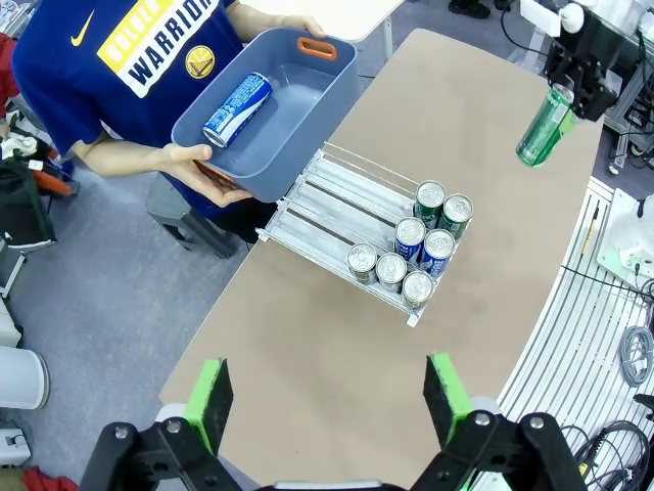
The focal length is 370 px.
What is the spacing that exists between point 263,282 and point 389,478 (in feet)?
1.557

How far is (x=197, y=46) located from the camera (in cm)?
56.4

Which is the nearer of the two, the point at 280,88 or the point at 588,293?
the point at 280,88

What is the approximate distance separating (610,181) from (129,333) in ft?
8.804

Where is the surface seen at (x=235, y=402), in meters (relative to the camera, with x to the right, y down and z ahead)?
(-0.192, 0.316, 0.697)

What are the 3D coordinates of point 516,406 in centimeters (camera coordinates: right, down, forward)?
(43.0, 36.2, 71.6)

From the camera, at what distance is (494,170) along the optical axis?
2.472ft

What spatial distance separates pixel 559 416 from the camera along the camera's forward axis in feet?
2.251

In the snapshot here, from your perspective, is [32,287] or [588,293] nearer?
[588,293]

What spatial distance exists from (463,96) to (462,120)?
0.249 ft

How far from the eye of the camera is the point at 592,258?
2.553 ft

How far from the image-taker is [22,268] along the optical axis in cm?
197.6

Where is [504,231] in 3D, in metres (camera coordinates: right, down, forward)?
(0.366, -0.035, 0.711)

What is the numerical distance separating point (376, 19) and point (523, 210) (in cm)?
71.0

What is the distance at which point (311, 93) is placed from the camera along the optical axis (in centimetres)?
60.8

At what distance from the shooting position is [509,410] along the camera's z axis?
71.6cm

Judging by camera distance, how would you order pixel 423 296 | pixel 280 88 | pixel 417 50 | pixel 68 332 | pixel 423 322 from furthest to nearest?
pixel 68 332 → pixel 417 50 → pixel 423 322 → pixel 280 88 → pixel 423 296

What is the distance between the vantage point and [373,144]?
81.9cm

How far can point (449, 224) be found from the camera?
2.026ft

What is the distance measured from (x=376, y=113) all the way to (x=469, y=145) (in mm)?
235

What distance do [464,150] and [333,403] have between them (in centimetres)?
60.9

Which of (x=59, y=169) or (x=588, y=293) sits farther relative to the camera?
(x=59, y=169)

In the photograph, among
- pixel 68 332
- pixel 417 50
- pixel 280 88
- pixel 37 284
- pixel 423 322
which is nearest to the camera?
pixel 280 88
